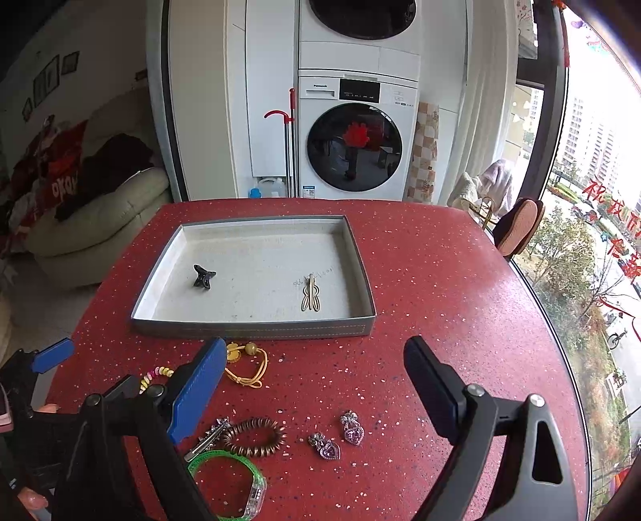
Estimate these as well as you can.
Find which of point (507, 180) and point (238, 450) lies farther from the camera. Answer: Point (507, 180).
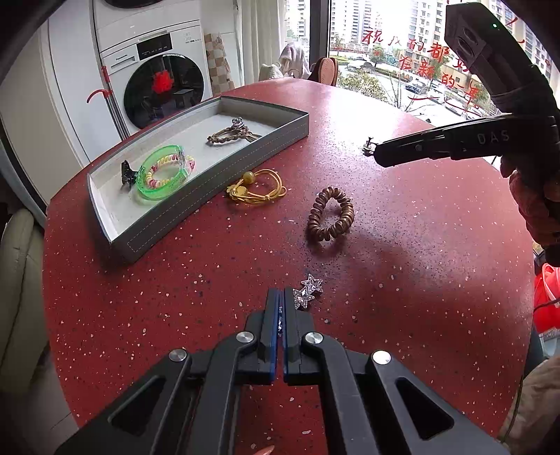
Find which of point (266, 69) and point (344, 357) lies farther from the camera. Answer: Point (266, 69).
